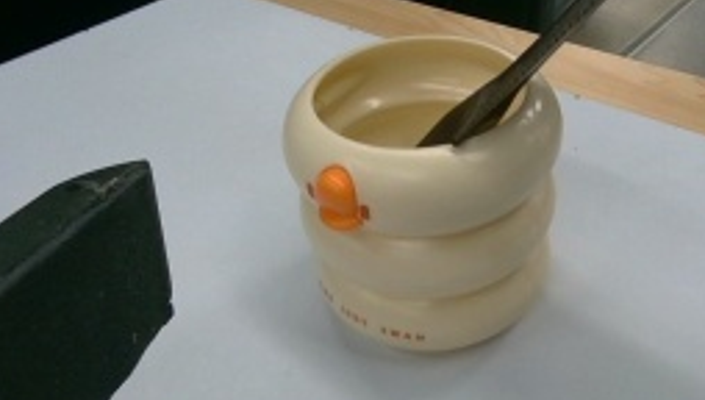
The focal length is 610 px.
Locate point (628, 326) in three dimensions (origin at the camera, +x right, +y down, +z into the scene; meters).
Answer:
(0.116, 0.053, 0.243)

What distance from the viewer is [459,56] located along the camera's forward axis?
24.9 cm

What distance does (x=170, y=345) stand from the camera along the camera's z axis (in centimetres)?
27.2

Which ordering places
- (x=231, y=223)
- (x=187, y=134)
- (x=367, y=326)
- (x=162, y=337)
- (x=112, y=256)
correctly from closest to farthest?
(x=112, y=256) < (x=367, y=326) < (x=162, y=337) < (x=231, y=223) < (x=187, y=134)

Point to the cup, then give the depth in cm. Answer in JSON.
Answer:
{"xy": [423, 204], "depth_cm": 19.1}

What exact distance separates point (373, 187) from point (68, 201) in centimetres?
11.9

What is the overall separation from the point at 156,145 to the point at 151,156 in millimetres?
11

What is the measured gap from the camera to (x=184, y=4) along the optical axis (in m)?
0.566

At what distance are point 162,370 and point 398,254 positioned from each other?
0.395ft

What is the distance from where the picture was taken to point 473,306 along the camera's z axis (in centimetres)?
22.8

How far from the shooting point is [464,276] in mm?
214

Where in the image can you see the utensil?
(556,34)

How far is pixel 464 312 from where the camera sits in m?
0.228

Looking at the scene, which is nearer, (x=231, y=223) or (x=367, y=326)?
(x=367, y=326)

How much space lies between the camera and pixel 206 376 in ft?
0.843

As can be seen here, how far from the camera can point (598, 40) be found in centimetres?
183.8

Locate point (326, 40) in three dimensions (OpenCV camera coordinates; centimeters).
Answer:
(-1.9, -12.6, 47.9)

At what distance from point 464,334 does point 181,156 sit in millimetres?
223

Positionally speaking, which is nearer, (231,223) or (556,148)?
(556,148)
